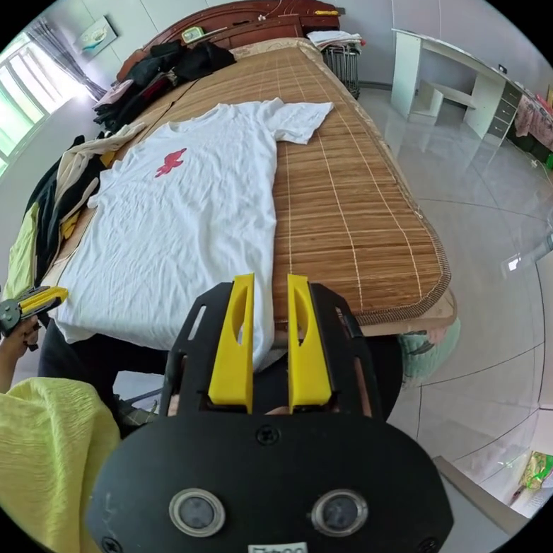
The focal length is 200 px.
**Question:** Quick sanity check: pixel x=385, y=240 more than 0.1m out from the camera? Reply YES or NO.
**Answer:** YES

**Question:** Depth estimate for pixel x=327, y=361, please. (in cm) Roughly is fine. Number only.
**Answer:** 7

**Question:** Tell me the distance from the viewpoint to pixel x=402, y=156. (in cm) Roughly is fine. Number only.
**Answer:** 116

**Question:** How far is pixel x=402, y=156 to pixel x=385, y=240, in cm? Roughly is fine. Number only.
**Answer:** 154

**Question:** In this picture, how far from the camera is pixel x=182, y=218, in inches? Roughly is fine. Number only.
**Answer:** 12

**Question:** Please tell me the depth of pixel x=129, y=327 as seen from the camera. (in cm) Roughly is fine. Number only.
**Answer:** 24

